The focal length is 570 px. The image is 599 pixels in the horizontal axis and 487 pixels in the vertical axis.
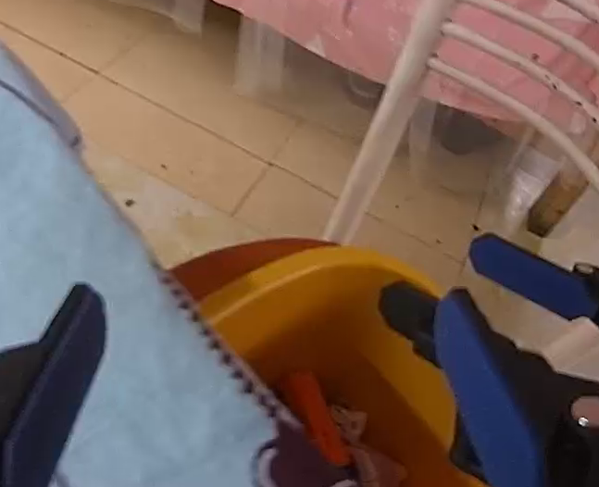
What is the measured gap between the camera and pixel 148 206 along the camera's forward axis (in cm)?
114.4

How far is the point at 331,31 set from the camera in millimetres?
1186

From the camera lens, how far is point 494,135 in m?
1.38

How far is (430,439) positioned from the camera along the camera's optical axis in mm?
439

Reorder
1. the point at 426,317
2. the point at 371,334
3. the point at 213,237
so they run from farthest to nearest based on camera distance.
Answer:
1. the point at 213,237
2. the point at 371,334
3. the point at 426,317

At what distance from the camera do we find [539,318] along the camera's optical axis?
1.20m

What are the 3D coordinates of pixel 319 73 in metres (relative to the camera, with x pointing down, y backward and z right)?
(-0.414, -1.353, 0.052)

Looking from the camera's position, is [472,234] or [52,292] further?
[472,234]

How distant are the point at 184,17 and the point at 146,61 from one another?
172 millimetres

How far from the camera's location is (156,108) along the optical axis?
1.30m

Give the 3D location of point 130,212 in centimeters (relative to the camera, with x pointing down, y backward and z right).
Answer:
(-5.9, -112.5, -34.3)

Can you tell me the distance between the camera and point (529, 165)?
1.41 m

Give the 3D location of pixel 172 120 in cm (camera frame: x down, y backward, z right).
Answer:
(-28.4, -129.2, -29.7)

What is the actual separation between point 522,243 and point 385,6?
0.66 meters

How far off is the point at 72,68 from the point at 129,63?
0.15 meters

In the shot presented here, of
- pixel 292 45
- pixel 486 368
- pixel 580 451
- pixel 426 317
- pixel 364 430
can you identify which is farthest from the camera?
pixel 292 45

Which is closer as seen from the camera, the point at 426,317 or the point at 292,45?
the point at 426,317

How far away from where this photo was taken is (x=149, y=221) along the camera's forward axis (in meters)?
1.12

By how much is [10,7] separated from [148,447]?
5.265 feet

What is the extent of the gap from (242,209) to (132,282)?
998 millimetres

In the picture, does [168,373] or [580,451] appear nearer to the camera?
[580,451]

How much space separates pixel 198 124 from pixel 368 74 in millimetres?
414

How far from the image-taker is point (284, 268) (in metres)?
0.37
